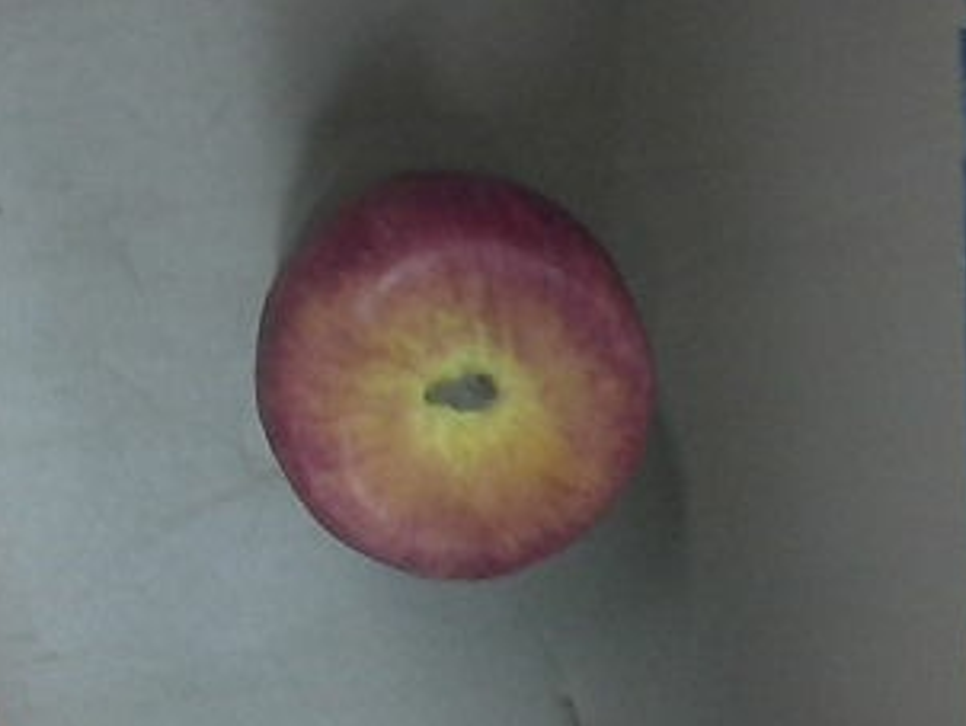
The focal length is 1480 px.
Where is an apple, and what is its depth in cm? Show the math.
Pixel: (452, 340)
Endpoints: (350, 203), (557, 549)
Apparent size = √((557 - 350)² + (549 - 203)²) = 403 px
Actual size ≈ 7.3 cm
Distance = focal length · actual size / apparent size = 1480 · 7.3 / 403 = 26.8 cm
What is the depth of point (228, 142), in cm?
30.3
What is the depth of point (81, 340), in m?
0.313
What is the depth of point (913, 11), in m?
0.306
